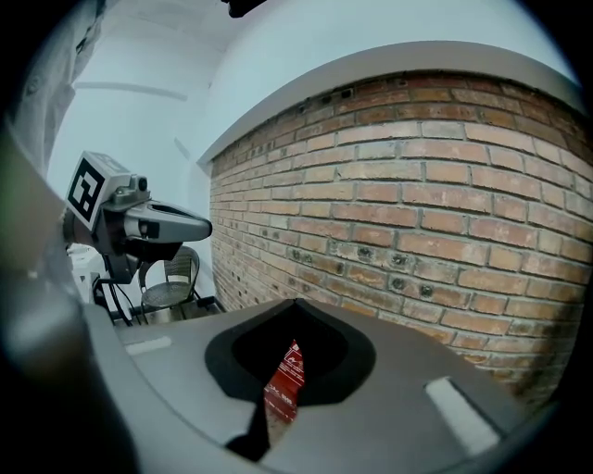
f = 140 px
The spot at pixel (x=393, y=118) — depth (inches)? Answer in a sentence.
The camera sees the spot at pixel (x=393, y=118) at a depth of 10.9 inches.
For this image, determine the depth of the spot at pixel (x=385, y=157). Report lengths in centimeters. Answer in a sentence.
The spot at pixel (x=385, y=157) is at a depth of 30.9 centimeters.
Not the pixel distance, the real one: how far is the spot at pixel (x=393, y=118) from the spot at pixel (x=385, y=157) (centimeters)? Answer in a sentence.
Measured point to point, the spot at pixel (x=393, y=118) and the spot at pixel (x=385, y=157) are 12.2 centimeters apart.
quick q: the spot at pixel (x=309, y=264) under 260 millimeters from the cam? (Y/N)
N
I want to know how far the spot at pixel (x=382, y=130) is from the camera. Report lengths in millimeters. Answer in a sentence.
The camera is separated from the spot at pixel (x=382, y=130) by 302 millimeters.
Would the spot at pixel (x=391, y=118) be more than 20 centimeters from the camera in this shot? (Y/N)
Y
